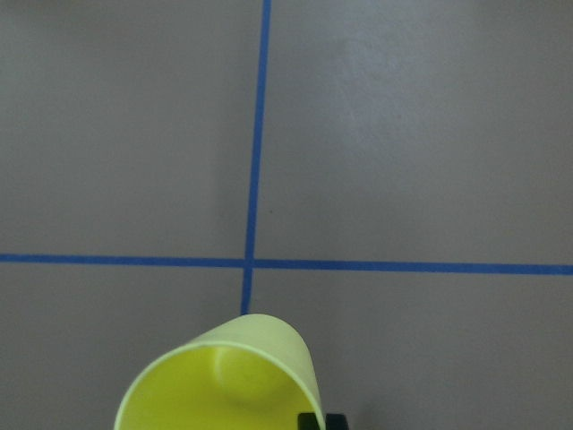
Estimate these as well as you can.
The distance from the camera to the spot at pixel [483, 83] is 45 centimetres.
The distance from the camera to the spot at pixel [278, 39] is 49 centimetres.
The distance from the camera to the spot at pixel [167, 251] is 46 centimetres.
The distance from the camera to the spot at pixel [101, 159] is 49 centimetres.
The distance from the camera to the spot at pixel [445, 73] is 46 centimetres.
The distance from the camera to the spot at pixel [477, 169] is 43 centimetres.
